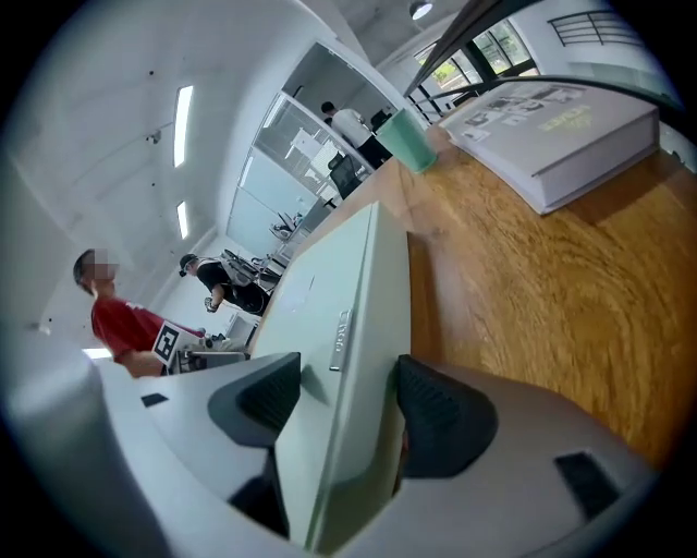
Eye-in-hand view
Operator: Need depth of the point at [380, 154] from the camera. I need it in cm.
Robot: Roughly 241.1 cm
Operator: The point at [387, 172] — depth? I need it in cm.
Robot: Roughly 42.0 cm
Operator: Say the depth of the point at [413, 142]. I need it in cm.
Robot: Roughly 21.6 cm
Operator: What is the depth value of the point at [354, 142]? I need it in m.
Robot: Roughly 2.255 m
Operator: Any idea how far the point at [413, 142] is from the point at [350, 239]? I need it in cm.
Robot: Roughly 21.2 cm
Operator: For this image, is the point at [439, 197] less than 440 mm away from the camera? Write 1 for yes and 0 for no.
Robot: 1
